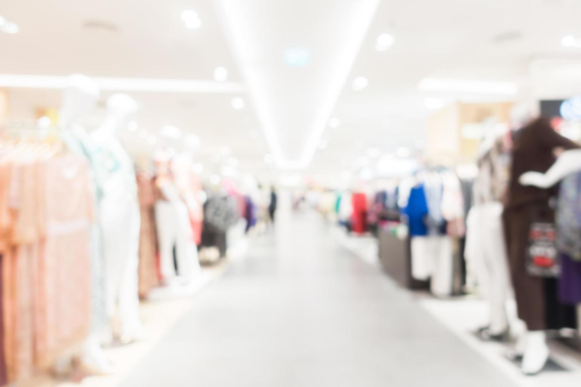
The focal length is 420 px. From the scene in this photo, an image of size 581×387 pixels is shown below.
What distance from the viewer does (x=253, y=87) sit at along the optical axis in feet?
23.7

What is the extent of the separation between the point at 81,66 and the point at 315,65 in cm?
328

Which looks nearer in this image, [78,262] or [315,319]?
[78,262]

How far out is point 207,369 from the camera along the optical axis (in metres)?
2.46

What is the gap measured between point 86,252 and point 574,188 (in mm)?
2565

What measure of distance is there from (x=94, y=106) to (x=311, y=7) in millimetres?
2897

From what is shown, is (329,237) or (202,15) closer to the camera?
(202,15)

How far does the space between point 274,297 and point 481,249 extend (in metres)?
2.10

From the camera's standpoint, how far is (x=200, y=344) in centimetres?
287

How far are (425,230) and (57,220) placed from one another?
10.8 ft

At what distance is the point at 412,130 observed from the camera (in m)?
10.4

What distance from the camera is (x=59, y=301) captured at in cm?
207

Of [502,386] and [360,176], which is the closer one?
[502,386]

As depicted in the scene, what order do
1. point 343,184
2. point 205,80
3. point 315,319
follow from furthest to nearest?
point 343,184 → point 205,80 → point 315,319

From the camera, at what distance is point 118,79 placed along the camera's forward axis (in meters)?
6.07

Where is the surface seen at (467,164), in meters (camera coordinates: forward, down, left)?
(5.13, -0.36, -2.18)

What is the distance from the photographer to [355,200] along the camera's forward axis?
29.7 feet

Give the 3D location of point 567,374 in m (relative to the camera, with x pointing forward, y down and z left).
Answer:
(2.36, 1.02, -1.56)

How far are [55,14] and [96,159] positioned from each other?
231cm

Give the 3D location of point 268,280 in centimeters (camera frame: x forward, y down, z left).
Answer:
(516, 107, 27)

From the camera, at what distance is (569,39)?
169 inches

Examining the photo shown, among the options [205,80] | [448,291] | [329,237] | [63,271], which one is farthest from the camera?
[329,237]

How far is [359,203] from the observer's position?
29.4ft
